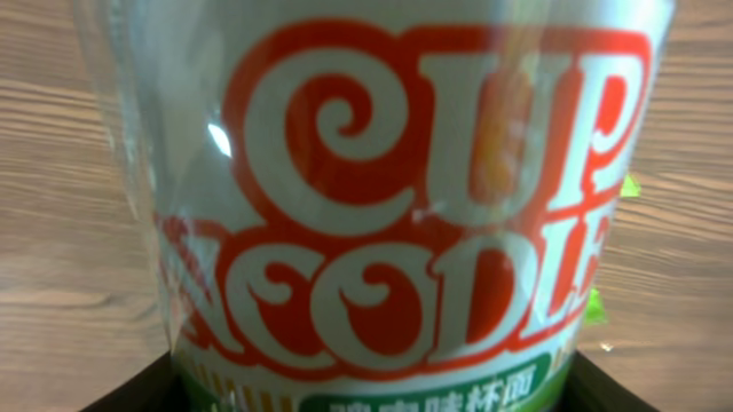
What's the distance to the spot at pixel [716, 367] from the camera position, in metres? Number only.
0.367
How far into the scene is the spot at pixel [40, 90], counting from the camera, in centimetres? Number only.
24.9
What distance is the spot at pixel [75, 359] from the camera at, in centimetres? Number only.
31.2
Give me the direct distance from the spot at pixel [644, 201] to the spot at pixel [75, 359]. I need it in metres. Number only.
0.497
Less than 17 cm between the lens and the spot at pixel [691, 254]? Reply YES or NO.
NO
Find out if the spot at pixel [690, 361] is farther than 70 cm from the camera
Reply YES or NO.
NO
